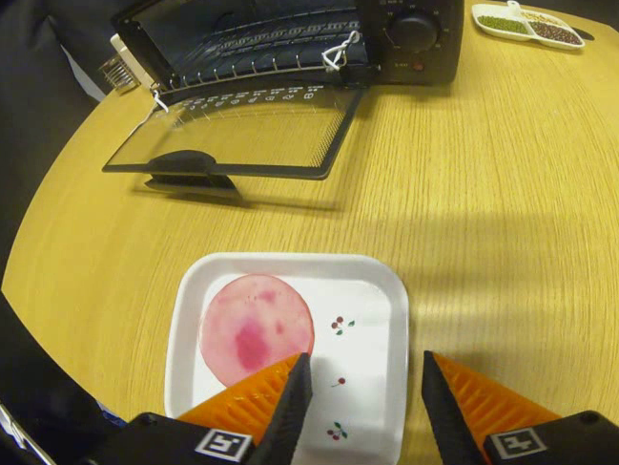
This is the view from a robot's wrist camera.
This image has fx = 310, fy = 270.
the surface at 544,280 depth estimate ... 13.7 centimeters
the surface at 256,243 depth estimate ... 21.6 centimeters
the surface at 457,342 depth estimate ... 14.2 centimeters
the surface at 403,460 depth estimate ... 11.9 centimeters
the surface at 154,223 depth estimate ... 27.2 centimeters
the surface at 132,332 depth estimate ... 22.5 centimeters
